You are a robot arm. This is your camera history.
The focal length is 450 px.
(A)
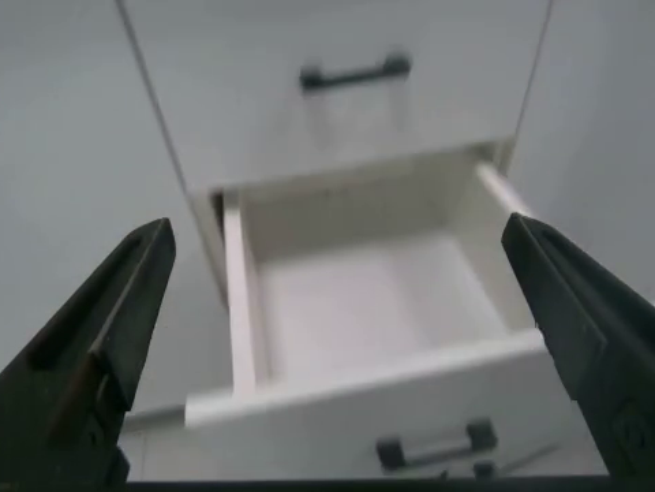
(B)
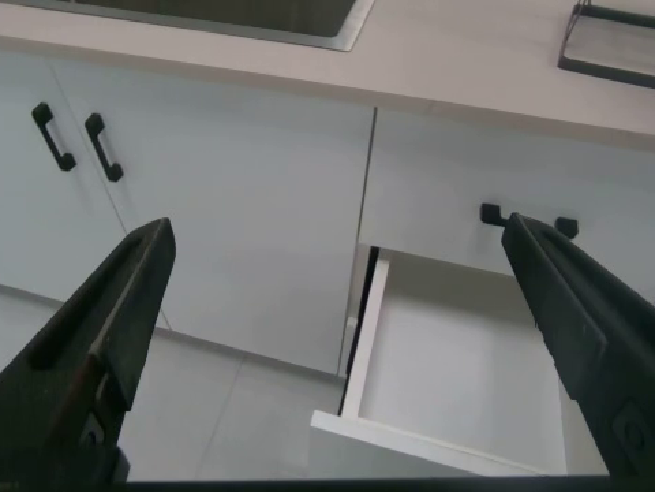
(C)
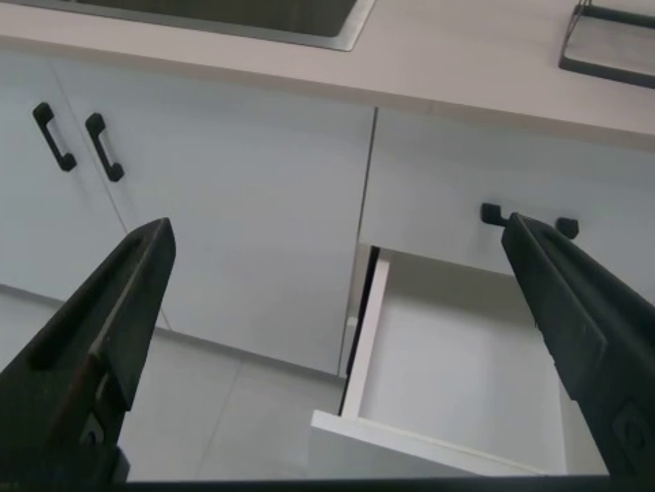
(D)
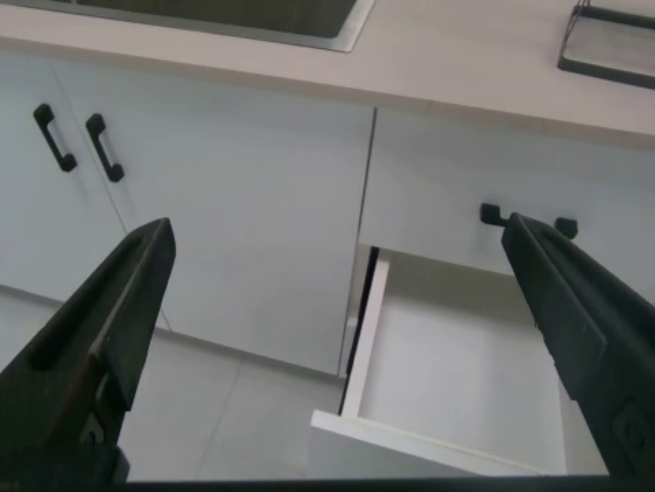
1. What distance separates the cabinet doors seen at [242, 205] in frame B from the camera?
Around 0.637 meters.
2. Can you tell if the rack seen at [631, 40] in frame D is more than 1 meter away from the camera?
No.
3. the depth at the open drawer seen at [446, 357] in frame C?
Around 0.732 meters.
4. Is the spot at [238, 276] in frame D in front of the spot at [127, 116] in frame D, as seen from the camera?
No.
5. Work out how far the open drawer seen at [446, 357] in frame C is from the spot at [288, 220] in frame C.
Estimated: 0.343 meters.
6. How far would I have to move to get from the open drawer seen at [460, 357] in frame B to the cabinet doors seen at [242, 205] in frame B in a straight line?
About 0.425 meters apart.
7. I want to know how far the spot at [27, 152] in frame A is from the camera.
That's 0.417 meters.
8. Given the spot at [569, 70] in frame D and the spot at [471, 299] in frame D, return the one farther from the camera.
My answer is the spot at [471, 299] in frame D.
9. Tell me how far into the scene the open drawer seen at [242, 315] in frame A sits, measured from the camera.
It's roughly 0.418 meters from the lens.
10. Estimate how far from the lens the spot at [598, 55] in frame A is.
Looks like 0.497 meters.
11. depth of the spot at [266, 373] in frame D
Looks like 1.084 meters.
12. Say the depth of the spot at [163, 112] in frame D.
Somewhere near 0.538 meters.
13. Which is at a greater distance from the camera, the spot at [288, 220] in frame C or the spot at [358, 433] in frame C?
The farther one is the spot at [288, 220] in frame C.
